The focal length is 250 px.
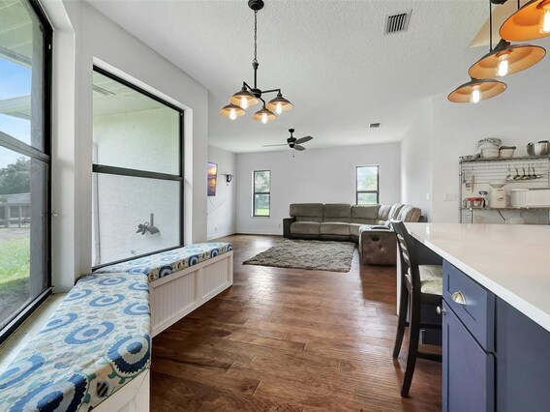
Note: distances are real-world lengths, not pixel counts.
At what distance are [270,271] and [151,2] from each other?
10.5 feet

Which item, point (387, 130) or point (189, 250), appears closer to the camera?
point (189, 250)

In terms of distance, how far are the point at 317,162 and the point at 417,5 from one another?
18.3 feet

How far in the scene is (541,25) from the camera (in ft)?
3.78

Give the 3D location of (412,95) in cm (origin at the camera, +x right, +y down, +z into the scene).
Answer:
(201, -161, 364)

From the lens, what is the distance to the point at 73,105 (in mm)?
1733

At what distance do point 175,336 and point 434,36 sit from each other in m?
3.42

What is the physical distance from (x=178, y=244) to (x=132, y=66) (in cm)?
185

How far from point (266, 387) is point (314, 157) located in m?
6.70

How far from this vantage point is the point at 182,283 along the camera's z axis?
228 cm

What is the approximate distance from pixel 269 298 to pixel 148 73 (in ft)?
8.43

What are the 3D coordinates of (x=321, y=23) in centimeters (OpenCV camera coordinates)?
(40, -156, 216)

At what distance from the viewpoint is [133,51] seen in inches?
91.8

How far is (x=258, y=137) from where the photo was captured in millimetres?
6182

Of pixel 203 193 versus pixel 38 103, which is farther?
pixel 203 193

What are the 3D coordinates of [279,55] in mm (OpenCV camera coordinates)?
(49, -1579, 2658)

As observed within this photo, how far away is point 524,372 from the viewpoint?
62 centimetres

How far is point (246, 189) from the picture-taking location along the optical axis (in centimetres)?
821

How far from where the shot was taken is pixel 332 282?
3197 millimetres

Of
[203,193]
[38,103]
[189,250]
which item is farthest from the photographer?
[203,193]

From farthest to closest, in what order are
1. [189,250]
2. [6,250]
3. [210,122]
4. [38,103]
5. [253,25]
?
[210,122] → [189,250] → [253,25] → [38,103] → [6,250]

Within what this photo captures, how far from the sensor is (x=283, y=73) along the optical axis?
3036 millimetres

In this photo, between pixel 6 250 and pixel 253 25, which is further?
pixel 253 25
